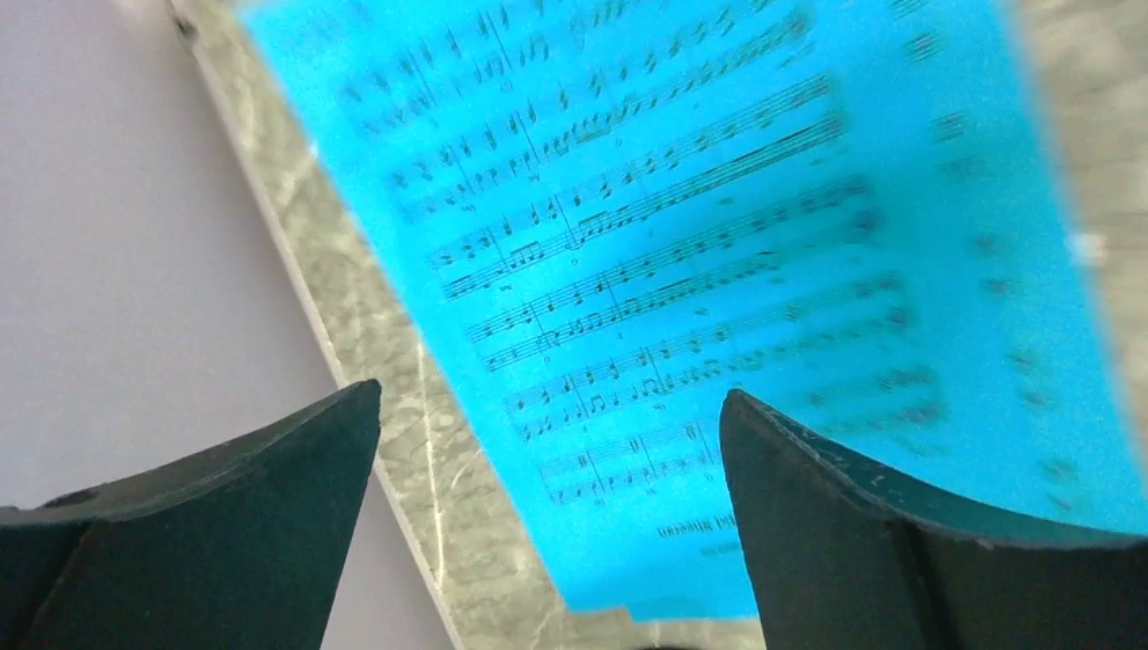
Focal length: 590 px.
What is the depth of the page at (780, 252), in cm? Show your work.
Real size ≈ 26.1 cm
Edge pixels: (420, 328), (1068, 193)
Size in the image = √((1068 − 420)² + (328 − 193)²) = 662 px
Distance = focal length × real size ÷ size in the image = 590 × 26.1 ÷ 662 = 23.3 cm
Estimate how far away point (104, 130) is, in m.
0.29
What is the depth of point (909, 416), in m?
0.22
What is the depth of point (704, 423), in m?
0.25
